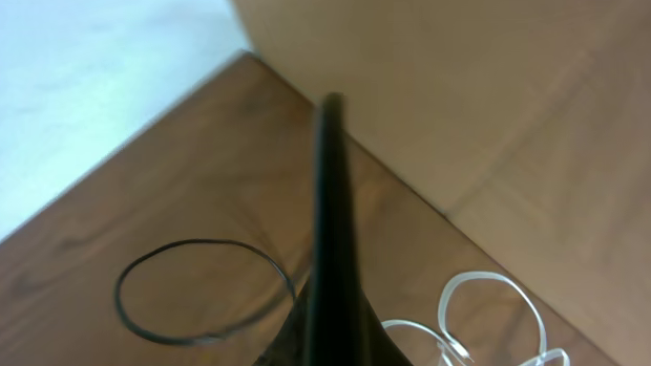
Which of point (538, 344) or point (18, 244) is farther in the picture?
point (18, 244)

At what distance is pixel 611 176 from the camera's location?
203 millimetres

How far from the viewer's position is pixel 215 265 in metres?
0.440

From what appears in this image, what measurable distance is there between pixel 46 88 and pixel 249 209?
27.2cm

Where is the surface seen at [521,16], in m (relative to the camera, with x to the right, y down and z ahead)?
(0.101, -0.086, 0.174)

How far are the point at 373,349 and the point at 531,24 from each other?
0.609 ft

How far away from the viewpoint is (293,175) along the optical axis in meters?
0.474

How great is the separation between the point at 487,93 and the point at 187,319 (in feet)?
1.343

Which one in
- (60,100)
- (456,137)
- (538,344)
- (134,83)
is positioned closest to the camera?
(456,137)

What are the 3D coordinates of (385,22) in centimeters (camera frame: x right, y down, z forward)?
(4.6, -12.1, 25.6)

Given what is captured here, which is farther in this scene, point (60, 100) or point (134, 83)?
point (134, 83)

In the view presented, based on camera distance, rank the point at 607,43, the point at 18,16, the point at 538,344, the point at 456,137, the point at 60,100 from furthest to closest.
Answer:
the point at 60,100 > the point at 538,344 > the point at 18,16 > the point at 456,137 > the point at 607,43

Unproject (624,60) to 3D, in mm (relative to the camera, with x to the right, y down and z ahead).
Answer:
(135, -56, 153)

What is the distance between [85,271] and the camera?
45.5 cm

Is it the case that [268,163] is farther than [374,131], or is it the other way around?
[268,163]

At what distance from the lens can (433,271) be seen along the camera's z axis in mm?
410

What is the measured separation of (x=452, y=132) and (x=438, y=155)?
48 millimetres

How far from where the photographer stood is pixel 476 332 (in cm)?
38.2

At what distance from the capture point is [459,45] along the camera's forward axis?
0.219 meters

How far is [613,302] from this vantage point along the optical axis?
0.293 meters

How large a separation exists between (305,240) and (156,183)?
23.7 centimetres

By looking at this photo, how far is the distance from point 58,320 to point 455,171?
1.703 ft

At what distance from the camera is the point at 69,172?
477mm
